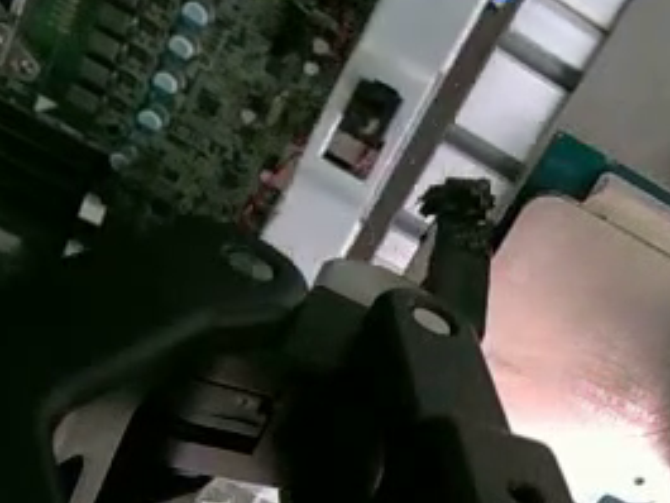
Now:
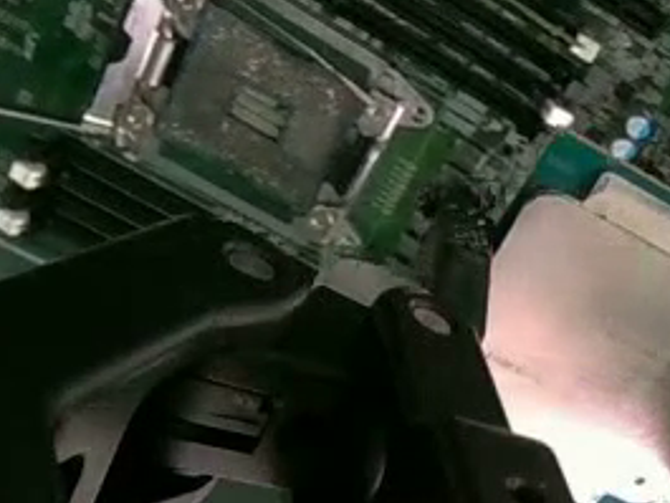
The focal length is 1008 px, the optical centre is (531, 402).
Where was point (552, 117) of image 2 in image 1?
out of view
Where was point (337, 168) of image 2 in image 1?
out of view
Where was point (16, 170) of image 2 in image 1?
out of view
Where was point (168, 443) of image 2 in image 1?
on the gripper
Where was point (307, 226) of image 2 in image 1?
out of view
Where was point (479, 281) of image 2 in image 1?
on the gripper
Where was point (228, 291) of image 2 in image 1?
on the gripper
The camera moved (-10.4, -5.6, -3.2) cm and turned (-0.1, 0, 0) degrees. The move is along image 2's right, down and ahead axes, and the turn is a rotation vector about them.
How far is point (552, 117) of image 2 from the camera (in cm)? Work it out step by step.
In image 1: out of view, so can't triangulate
Depth by eye ≈ 32.5 cm
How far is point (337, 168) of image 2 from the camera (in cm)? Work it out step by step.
In image 1: out of view, so can't triangulate
Depth by eye ≈ 35.4 cm
